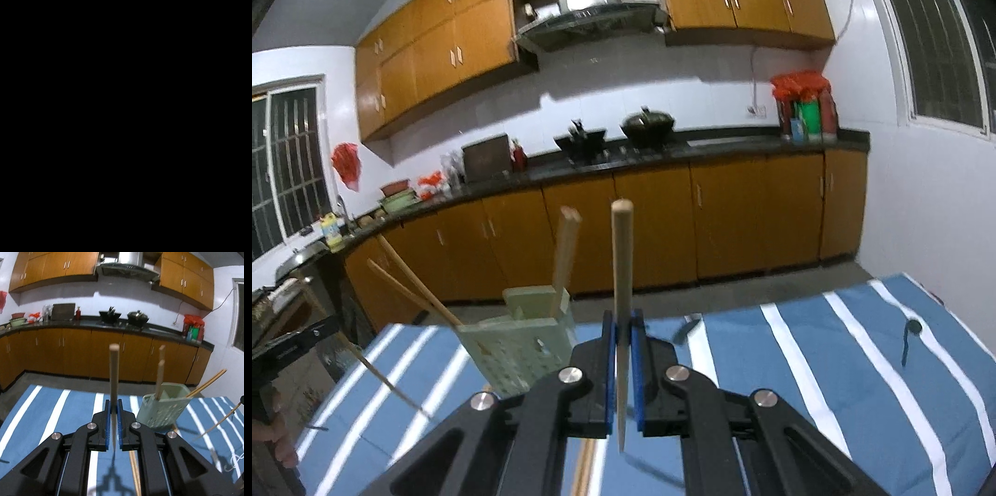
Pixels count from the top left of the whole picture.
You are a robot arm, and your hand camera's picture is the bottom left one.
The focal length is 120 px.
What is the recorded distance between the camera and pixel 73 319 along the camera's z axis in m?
1.586

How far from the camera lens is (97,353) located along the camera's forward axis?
4.548ft

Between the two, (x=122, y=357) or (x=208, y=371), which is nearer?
(x=122, y=357)

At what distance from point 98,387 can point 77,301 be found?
54.74 inches

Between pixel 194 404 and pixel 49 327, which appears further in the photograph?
pixel 49 327

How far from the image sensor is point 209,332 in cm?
153.6

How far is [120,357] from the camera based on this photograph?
1447mm

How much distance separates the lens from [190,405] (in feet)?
1.492

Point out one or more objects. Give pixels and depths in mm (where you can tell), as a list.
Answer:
- pale green perforated utensil holder (164, 411): 268 mm
- wooden chopstick (114, 376)

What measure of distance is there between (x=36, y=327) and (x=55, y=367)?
61.4 cm

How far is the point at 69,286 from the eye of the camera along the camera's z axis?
1335 mm

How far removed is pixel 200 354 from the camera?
59.57 inches

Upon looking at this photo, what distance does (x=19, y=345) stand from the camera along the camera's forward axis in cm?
113.2

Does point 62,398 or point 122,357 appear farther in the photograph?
point 122,357

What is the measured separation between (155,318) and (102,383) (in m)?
1.362

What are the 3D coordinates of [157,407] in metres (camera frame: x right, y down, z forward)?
(0.083, 0.077, 0.251)

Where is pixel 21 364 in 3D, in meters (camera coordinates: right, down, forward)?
(-1.510, -0.153, 1.248)

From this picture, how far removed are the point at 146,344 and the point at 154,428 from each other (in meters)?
1.218
